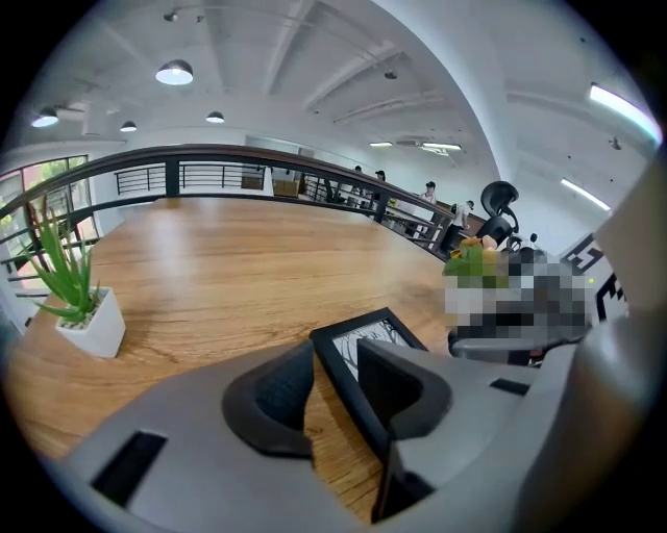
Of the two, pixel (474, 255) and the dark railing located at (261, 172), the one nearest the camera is pixel (474, 255).
